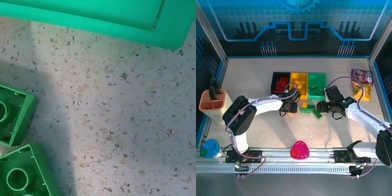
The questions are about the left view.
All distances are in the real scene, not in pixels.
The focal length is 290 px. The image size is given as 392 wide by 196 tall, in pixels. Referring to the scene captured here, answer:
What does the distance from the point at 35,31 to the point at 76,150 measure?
80mm

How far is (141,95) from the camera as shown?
178 mm

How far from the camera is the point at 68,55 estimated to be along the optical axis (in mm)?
184

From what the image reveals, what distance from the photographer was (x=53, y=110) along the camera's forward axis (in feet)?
0.591

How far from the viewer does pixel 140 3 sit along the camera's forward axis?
0.142m

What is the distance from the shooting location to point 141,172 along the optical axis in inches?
6.79

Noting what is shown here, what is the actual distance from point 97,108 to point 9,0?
0.256 feet

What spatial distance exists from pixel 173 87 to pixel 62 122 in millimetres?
69

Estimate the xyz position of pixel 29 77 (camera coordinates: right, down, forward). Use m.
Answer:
(-0.043, -0.013, 0.184)

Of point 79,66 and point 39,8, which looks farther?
point 79,66

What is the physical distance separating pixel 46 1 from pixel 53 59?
4.3 centimetres

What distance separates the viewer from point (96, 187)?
0.567ft

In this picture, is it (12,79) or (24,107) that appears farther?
(12,79)

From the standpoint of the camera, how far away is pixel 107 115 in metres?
0.178

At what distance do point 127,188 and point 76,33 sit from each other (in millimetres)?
100

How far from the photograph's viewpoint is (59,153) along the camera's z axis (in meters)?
0.177

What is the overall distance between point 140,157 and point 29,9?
0.339ft

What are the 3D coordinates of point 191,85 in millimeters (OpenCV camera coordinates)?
(53, -7, 177)

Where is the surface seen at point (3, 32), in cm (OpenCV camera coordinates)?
(-6.2, -4.3, 18.8)

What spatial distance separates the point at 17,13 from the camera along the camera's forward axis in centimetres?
15.6
